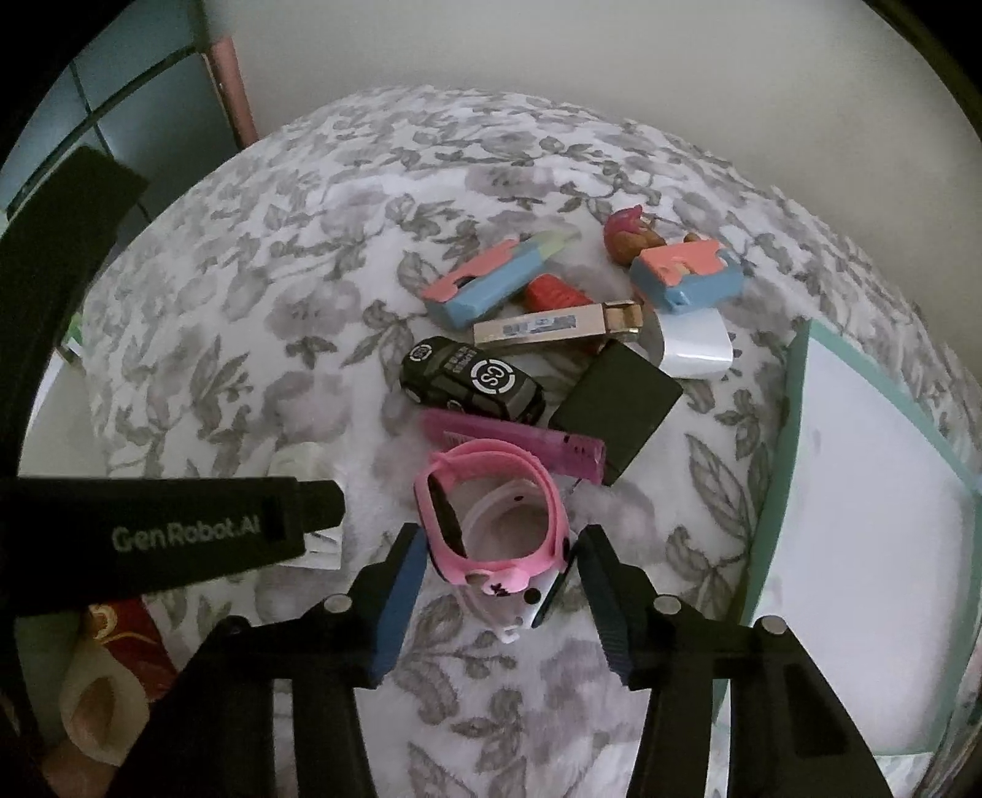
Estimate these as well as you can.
### Is the black toy car narrow enough to fit between fingers with a 0.04 metres opening? Answer in JSON.
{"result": true}

### On the screen, to get to the pink watch, which vertical direction does the black toy car need to take? Answer in JSON.
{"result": "down"}

### i want the pink lighter seen at (x=569, y=455) where the pink watch seen at (x=491, y=523) is. how far left/right, up/down and forward/back in camera terms? (in meters) Count right and up and forward as positive. Answer in JSON.
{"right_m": -0.029, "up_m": -0.026, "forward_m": 0.002}

